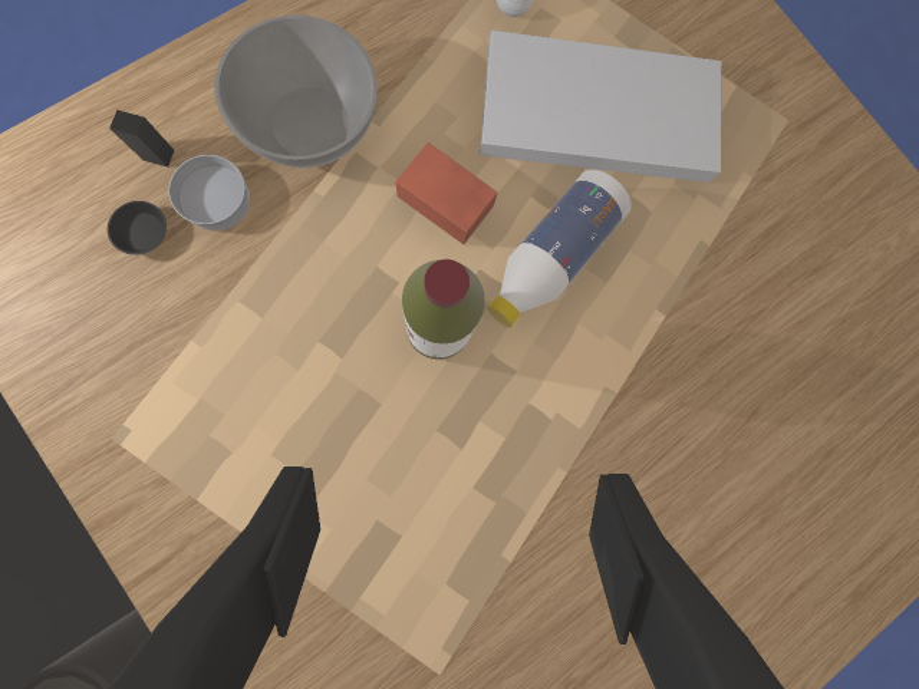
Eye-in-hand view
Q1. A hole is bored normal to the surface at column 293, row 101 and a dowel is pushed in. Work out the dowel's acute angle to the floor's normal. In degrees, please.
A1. approx. 1 deg

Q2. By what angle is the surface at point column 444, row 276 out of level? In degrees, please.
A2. approx. 0 deg

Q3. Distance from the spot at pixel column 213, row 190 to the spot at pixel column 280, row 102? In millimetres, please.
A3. approx. 113 mm

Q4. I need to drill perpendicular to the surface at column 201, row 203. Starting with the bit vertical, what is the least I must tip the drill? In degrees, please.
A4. approx. 0 deg

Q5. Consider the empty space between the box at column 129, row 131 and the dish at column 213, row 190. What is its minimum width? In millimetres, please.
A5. approx. 23 mm

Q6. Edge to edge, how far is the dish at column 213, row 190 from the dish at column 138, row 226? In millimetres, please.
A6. approx. 13 mm

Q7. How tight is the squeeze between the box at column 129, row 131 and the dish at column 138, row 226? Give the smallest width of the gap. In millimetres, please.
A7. approx. 43 mm

